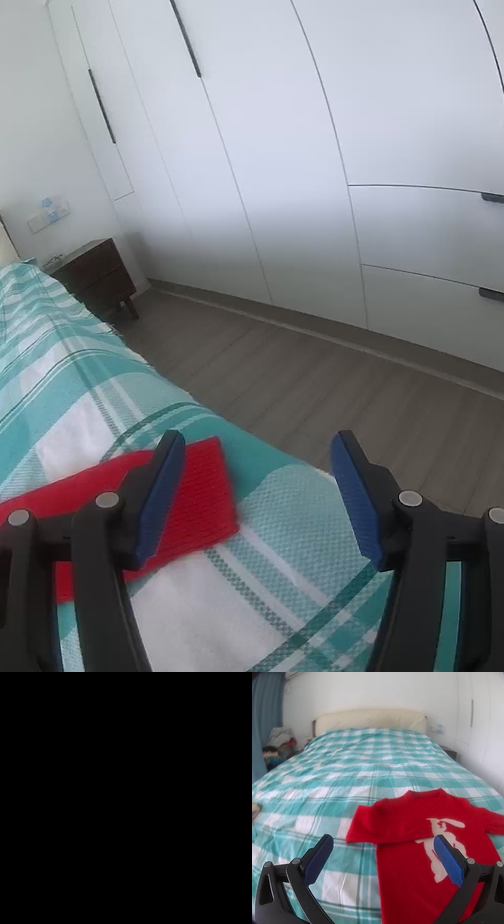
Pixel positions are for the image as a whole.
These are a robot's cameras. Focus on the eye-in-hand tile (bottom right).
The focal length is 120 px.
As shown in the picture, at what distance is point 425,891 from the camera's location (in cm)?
16.9

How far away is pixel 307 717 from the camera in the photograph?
4.559 feet

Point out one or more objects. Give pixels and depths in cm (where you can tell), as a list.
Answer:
- blue curtain (255, 730)
- red sweater (410, 869): 21.7 cm
- cream headboard (371, 720): 134.9 cm
- bed (338, 780): 53.8 cm

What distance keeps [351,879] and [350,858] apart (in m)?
0.054

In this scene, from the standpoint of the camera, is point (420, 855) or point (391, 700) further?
point (391, 700)

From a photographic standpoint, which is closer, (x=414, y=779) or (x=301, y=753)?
(x=414, y=779)

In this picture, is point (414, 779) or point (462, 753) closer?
point (414, 779)

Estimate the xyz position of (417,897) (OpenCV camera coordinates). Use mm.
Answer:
(73, 191, 160)

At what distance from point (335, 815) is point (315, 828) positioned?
0.077 metres

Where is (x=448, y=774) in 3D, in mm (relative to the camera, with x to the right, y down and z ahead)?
(410, -142, 605)

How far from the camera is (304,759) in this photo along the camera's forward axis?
0.936 m

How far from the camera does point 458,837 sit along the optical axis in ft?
0.891

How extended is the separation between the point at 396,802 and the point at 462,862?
0.349m

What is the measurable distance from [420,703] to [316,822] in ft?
6.502

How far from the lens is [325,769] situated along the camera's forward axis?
688 millimetres

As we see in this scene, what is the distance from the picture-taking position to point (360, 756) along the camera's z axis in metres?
0.885

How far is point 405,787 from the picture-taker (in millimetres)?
484

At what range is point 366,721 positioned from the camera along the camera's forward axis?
53.07 inches
